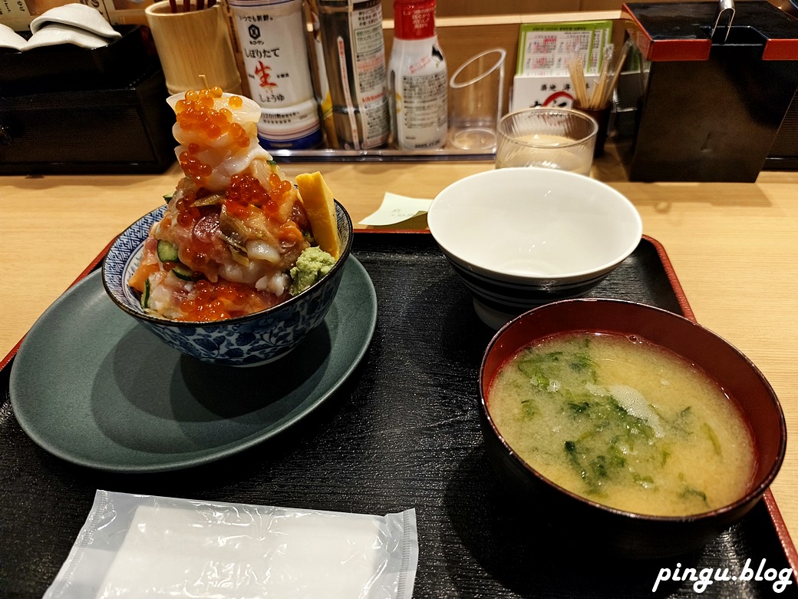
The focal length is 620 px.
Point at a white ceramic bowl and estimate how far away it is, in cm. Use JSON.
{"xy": [531, 236], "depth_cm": 40.1}
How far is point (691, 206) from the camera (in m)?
0.49
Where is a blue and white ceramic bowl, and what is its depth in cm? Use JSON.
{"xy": [229, 332], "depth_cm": 28.6}
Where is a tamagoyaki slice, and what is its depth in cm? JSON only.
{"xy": [320, 211], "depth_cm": 32.0}
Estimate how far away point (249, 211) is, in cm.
30.1
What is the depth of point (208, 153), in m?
0.30
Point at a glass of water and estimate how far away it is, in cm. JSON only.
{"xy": [546, 140], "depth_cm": 48.1}
